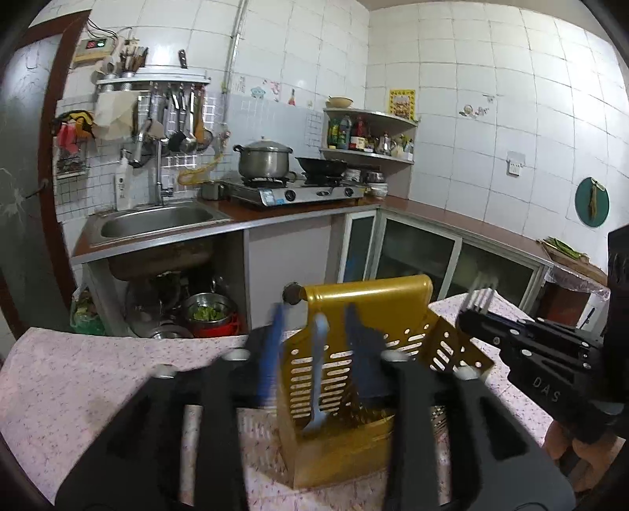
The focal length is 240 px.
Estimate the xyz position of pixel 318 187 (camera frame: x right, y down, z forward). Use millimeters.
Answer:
(21, -304, 1143)

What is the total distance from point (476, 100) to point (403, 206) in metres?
1.066

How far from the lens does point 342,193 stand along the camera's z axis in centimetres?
126.2

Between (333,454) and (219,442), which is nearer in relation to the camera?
(219,442)

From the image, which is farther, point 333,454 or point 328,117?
point 328,117

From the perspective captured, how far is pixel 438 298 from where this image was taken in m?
1.271

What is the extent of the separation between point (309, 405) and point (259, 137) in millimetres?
1457

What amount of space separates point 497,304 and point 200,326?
1.026 metres

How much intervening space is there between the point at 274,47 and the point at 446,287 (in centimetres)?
181.3

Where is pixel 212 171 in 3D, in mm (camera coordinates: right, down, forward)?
(-558, -433, 1199)

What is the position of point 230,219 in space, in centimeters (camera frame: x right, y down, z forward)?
(-29.3, -11.0, 81.3)

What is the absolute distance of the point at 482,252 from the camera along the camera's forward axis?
1077mm

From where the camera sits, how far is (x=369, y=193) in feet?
5.676

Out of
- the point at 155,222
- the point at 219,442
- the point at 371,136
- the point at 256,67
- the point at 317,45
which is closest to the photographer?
the point at 219,442

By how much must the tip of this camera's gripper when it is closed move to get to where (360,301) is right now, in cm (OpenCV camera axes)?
(3.1, -0.1, 2.8)

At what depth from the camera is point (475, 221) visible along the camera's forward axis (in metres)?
1.384

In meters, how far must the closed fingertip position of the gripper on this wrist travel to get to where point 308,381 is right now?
0.080

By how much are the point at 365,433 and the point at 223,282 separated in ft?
3.505

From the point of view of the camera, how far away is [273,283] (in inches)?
43.89

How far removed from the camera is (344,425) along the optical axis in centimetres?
20.4

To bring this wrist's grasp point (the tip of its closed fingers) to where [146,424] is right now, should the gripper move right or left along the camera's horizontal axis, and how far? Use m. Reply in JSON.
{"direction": "left", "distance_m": 0.047}

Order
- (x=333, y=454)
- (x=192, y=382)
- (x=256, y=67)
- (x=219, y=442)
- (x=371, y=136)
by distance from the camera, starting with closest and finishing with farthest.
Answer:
(x=219, y=442) → (x=192, y=382) → (x=333, y=454) → (x=256, y=67) → (x=371, y=136)

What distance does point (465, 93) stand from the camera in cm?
127.1

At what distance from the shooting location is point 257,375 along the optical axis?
70 mm

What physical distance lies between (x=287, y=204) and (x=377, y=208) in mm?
614

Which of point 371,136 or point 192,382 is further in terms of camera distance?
point 371,136

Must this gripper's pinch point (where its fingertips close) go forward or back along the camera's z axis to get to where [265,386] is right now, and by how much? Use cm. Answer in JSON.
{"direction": "back", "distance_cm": 6.3}
